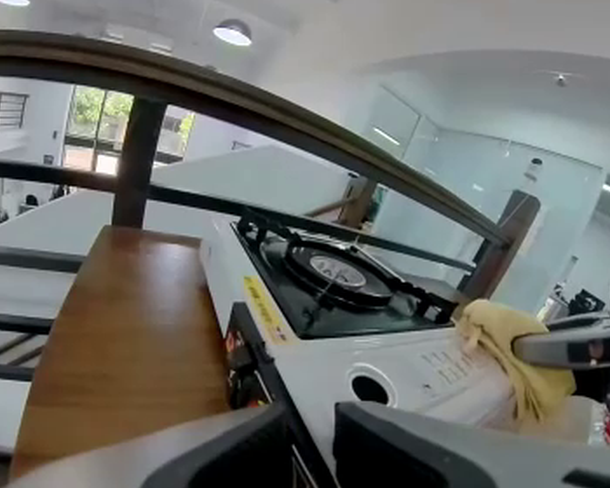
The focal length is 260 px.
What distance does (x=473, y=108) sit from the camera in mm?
3355

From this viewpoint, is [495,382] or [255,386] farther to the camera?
[495,382]

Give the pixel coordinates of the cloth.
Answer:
[548,393]

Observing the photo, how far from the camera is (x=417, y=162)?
4.239m

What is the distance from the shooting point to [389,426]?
0.232ft

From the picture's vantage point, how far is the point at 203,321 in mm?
251

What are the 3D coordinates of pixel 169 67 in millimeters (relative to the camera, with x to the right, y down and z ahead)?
(-224, -302, 380)

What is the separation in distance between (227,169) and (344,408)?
216.9 cm

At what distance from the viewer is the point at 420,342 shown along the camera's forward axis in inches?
7.76

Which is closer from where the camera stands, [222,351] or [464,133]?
[222,351]

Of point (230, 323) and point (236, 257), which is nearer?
point (230, 323)

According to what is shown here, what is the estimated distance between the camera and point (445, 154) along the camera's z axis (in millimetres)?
3921

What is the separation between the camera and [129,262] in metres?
0.304

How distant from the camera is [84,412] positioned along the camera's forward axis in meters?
0.123

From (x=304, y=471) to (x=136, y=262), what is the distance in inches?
12.65

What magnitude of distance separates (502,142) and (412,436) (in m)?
4.420

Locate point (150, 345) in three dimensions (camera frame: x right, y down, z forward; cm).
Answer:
(-13.5, 8.6, 19.9)

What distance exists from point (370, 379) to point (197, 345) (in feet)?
0.520
